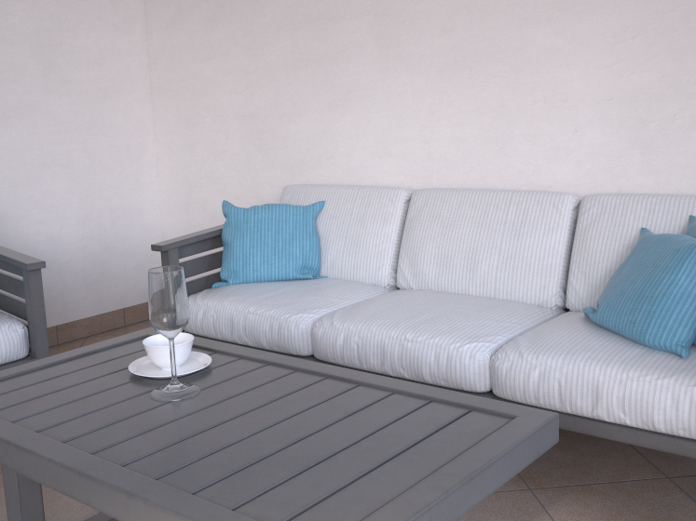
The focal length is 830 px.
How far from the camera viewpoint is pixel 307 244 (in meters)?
3.30

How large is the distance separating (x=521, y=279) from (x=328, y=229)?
0.87 m

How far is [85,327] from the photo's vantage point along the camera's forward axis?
13.5 feet

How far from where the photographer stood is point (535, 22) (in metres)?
2.95

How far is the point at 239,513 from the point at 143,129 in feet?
10.9

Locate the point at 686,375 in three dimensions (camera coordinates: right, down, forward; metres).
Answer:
(0.83, 0.28, 2.06)

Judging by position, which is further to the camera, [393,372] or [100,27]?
[100,27]

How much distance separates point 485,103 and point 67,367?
1834mm

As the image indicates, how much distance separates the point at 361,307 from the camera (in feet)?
9.23

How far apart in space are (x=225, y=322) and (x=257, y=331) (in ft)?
0.57

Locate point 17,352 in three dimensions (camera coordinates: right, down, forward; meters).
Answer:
(-1.17, 0.33, 2.90)

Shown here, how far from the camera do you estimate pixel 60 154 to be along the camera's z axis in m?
3.92

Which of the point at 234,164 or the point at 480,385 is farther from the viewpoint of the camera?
the point at 234,164

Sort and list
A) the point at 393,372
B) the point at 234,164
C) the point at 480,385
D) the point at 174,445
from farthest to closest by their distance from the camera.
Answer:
the point at 234,164 > the point at 393,372 > the point at 480,385 > the point at 174,445

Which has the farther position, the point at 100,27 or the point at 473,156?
the point at 100,27

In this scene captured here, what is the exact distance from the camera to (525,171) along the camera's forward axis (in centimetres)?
307

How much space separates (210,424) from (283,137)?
7.56ft

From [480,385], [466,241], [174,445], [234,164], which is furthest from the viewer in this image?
[234,164]

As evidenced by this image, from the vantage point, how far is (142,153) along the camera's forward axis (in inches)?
169

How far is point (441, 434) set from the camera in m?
1.57

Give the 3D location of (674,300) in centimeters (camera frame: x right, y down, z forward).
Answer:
(85, 10, 220)

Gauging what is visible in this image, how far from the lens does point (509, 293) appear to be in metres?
2.83

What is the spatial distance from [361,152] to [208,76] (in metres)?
1.00
